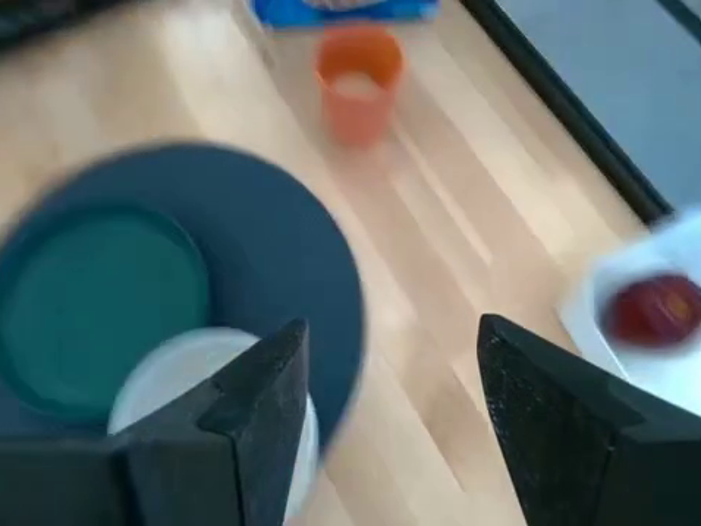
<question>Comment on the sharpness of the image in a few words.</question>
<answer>Blurry and soft overall.</answer>
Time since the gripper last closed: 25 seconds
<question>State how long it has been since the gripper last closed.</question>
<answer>It has been 25 seconds since the gripper last closed.</answer>
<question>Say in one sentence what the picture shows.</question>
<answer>The picture shows a gripper's two dark fingers above a wooden surface with a few dishes, an orange cup and a white container holding something red.</answer>
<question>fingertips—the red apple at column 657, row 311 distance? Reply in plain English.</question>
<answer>Estimated at 345 mm.</answer>
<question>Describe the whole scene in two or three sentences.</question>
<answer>A dark gripper reaches over a light wooden table. On the left, a green dish and a white round item rest on a dark round mat, with an orange cup standing further back. On the right, a round dark red item sits in a white container.</answer>
